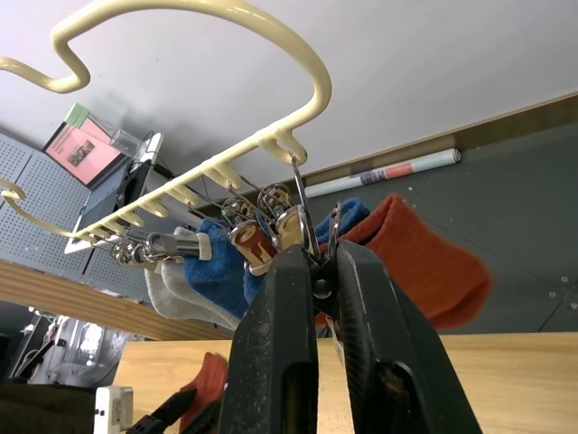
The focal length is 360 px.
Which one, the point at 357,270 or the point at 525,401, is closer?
the point at 357,270

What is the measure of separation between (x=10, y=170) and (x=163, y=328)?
1.230 metres

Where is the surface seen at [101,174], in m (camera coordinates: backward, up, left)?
(-1.404, 0.174, 0.762)

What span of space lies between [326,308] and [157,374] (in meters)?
0.575

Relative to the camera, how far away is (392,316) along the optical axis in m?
0.068

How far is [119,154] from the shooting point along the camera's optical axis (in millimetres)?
1332

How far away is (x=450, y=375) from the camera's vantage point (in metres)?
0.062

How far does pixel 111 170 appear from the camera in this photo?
1354 mm

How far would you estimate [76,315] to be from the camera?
1.743 ft

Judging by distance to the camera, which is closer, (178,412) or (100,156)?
(178,412)

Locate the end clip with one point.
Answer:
(302, 221)

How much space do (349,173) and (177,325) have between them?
0.971 meters

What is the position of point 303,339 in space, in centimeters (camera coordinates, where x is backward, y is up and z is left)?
(-6.5, -2.2, -0.2)

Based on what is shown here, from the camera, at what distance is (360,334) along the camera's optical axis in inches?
2.68

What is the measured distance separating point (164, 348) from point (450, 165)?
3.258 feet

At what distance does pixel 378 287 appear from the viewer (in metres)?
0.075

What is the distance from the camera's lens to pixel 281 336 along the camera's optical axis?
0.211 ft

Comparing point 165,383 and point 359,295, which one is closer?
point 359,295
